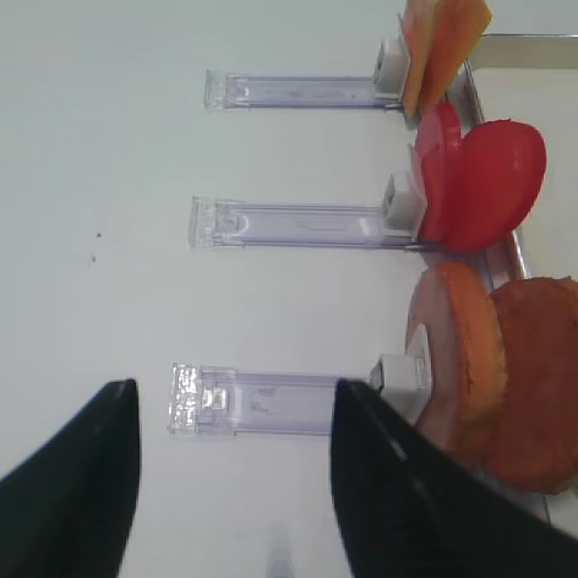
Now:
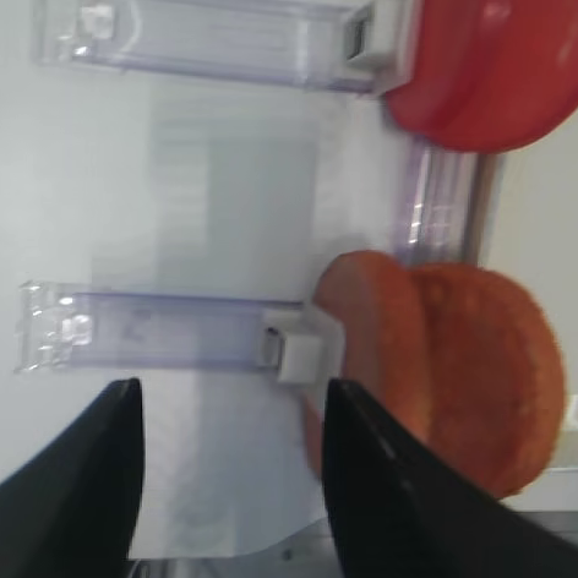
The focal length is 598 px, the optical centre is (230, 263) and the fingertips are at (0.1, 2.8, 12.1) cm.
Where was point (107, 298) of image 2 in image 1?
[239, 375]
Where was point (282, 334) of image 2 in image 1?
[380, 360]
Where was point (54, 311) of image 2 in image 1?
[197, 383]
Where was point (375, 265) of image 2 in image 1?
[445, 269]
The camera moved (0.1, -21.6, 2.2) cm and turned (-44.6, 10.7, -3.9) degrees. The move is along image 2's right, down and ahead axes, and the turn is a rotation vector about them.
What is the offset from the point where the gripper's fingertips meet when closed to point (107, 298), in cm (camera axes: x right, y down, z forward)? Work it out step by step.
Same point in image 1: (239, 375)
Lens distortion: small
Without the rotation = (239, 375) rotated by (44.6, -10.7, 3.9) degrees = (121, -149)
Parallax in y = -149 - 298 = -447 px
Pixels from centre = -149 - 263 = -412 px
Depth = (focal length * move down - pixels from centre * move ahead) / parallax = (598 * (-21.6) - (-412) * 2.2) / (-447) = (-12916.8 - (-906.4)) / (-447) = -12010.4 / (-447) = 26.9 cm
Right of the camera = (x - centre x) * depth / focal length = (107 - 230) * 26.9 / 598 = -5.5 cm
Down from the camera = (y - centre y) * depth / focal length = (298 - 263) * 26.9 / 598 = 1.6 cm
Offset = (right, down, depth) - fingertips = (-5.5, 1.6, 26.9) - (0.1, 2.8, 12.1) = (-5.6, -1.2, 14.8) cm
Between the fingers? no
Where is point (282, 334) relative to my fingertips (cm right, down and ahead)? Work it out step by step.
Same point in image 1: (380, 360)
Lens distortion: small
Without the rotation = (380, 360) rotated by (44.6, -10.7, 3.9) degrees = (288, -149)
Parallax in y = -149 - 334 = -483 px
Pixels from centre = -149 - 263 = -412 px
Depth = (focal length * move down - pixels from centre * move ahead) / parallax = (598 * (-21.6) - (-412) * 2.2) / (-483) = (-12916.8 - (-906.4)) / (-483) = -12010.4 / (-483) = 24.9 cm
Right of the camera = (x - centre x) * depth / focal length = (282 - 230) * 24.9 / 598 = 2.2 cm
Down from the camera = (y - centre y) * depth / focal length = (334 - 263) * 24.9 / 598 = 3.0 cm
Offset = (right, down, depth) - fingertips = (2.2, 3.0, 24.9) - (0.1, 2.8, 12.1) = (2.1, 0.2, 12.8) cm
Between the fingers? no
